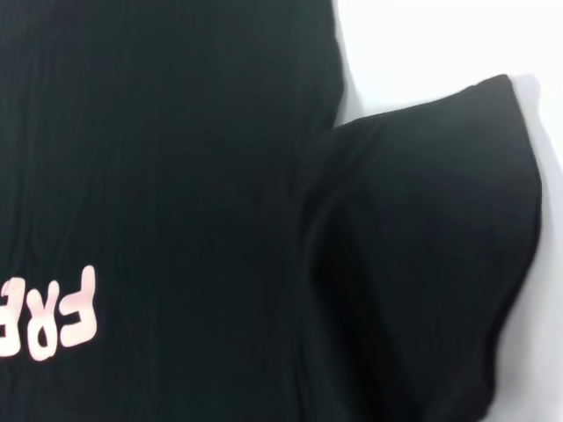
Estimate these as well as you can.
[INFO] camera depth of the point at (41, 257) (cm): 37.9
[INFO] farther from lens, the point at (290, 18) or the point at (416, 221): point at (290, 18)
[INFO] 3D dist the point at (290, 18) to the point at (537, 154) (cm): 15.7
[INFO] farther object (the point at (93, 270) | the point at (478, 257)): point at (93, 270)
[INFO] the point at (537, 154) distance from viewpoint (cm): 21.2
